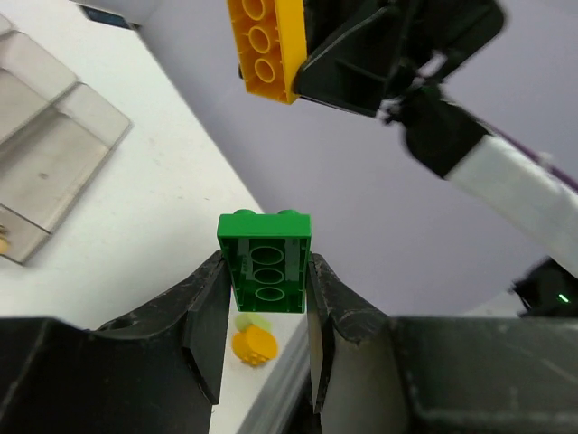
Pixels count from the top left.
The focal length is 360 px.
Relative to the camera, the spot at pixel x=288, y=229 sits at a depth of 11.9 centimetres.
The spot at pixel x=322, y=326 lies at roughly 8.0 centimetres from the camera.
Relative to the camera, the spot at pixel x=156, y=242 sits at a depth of 48.9 centimetres.
